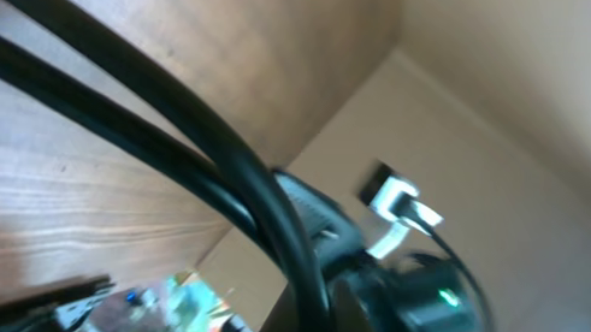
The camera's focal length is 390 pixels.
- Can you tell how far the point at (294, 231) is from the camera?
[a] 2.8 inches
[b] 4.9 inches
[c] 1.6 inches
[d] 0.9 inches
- a
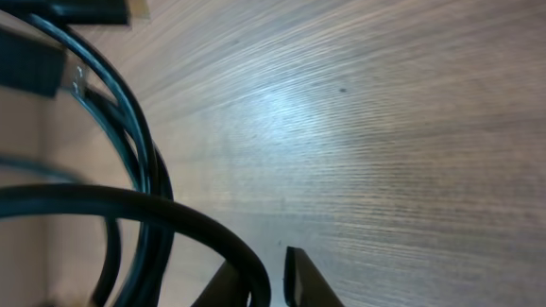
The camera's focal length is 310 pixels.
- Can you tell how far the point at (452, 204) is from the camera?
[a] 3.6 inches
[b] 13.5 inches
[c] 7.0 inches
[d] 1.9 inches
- c
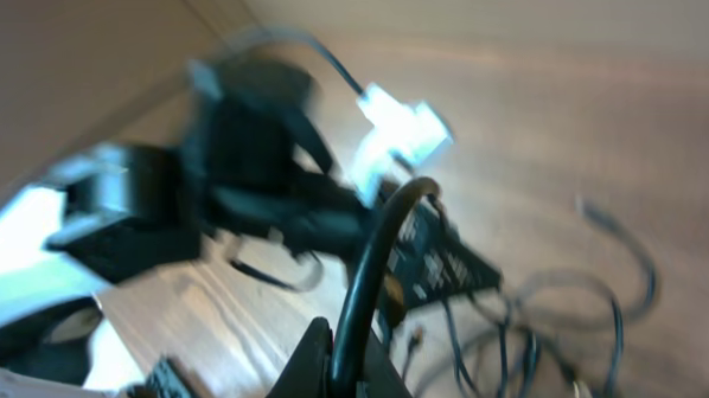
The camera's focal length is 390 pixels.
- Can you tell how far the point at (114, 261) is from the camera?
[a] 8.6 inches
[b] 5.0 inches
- a
